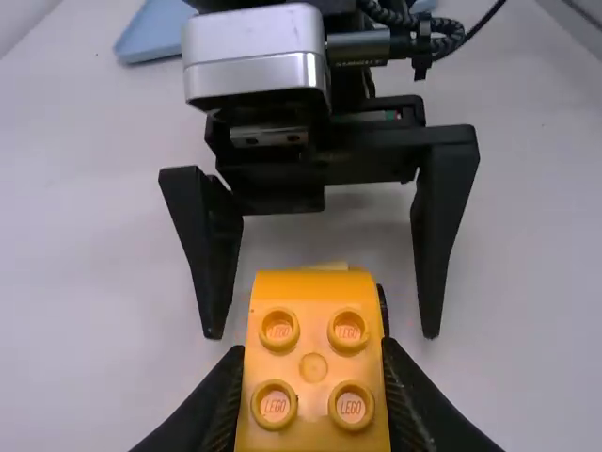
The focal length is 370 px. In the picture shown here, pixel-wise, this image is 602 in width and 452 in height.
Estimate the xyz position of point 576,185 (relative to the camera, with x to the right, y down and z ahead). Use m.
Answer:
(0.165, -0.027, 0.224)

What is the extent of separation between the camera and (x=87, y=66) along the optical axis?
1.459 ft

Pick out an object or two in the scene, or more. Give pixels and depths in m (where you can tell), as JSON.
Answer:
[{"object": "orange block", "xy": [312, 418], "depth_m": 0.077}, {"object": "cable plug", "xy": [359, 48]}]

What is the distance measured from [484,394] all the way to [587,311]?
2.68 inches

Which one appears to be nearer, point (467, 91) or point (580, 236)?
point (580, 236)

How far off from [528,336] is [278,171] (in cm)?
14.2

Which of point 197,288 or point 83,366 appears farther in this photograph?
point 83,366

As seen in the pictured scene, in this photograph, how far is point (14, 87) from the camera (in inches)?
17.25

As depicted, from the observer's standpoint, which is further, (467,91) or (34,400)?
(467,91)

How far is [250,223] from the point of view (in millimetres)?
244

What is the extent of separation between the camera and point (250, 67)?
0.319 feet

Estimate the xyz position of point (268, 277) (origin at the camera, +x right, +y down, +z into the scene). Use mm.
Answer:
(-11, 13, 99)

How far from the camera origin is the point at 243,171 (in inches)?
6.96

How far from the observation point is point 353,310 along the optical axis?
8.6 centimetres

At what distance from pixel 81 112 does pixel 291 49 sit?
0.37m

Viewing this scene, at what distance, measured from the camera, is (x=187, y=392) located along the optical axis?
0.18 m

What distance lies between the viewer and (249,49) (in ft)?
0.32

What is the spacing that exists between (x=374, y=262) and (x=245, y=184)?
85mm
